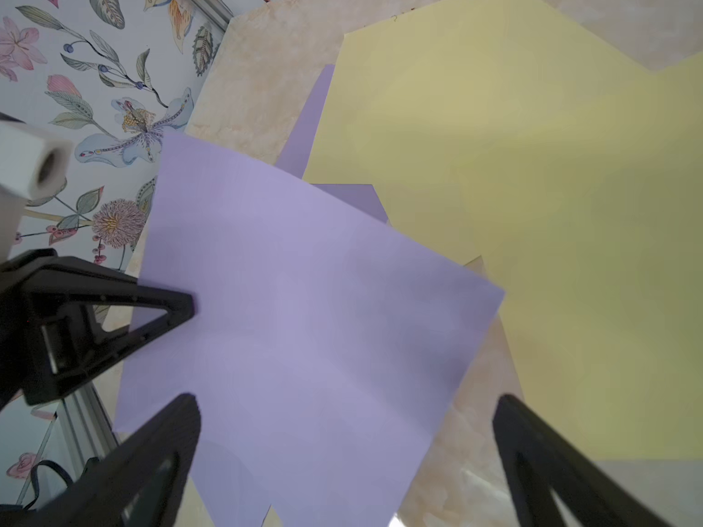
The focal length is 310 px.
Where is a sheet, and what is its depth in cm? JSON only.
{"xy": [632, 209], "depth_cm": 18.7}
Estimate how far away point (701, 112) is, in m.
0.18
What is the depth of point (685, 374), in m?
0.16
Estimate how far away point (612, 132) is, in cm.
20.5
